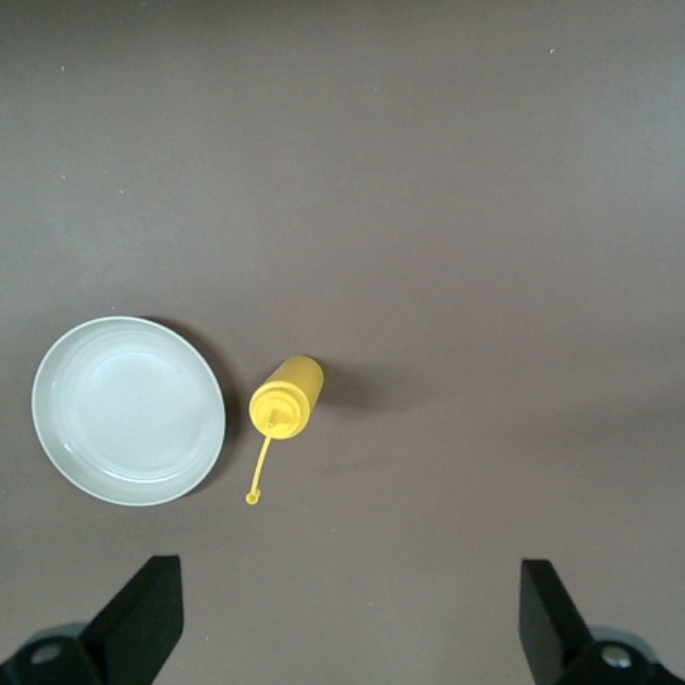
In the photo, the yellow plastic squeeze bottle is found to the left of the gripper.
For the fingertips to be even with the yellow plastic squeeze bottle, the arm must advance 28 centimeters.
